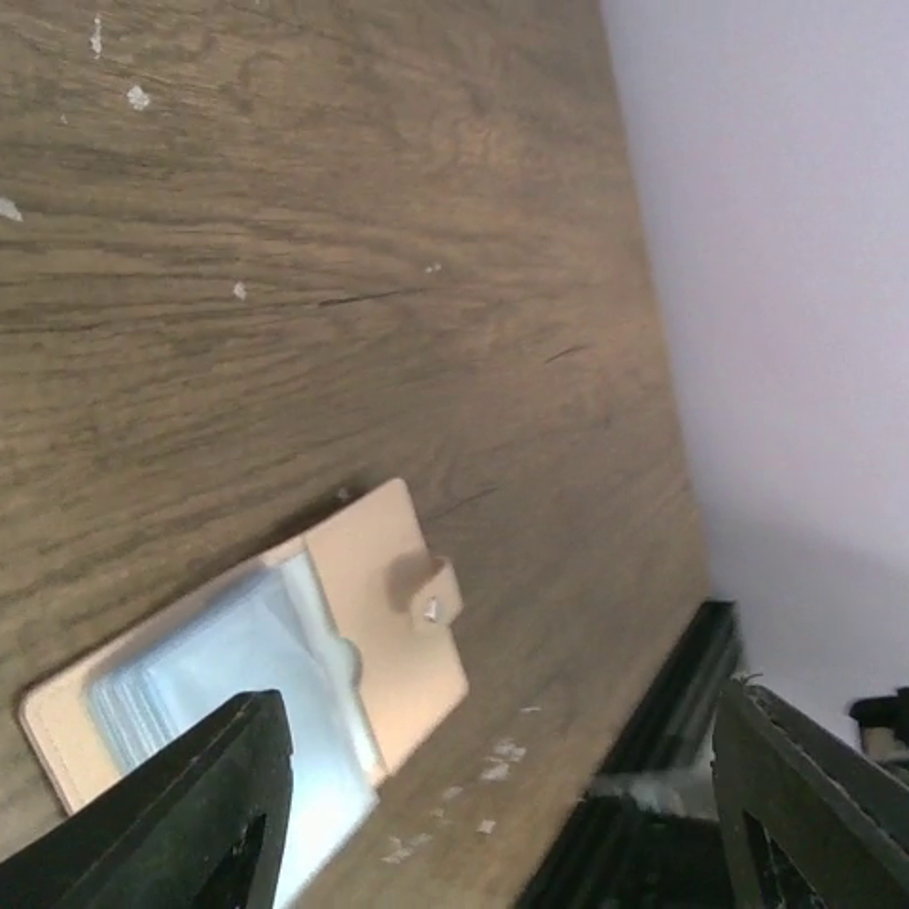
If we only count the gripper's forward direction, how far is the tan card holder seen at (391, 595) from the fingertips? 0.176 m.
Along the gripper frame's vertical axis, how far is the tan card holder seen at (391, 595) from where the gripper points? 0.103 m down.
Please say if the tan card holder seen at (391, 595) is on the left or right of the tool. Left.
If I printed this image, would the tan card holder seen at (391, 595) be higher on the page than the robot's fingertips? Yes.
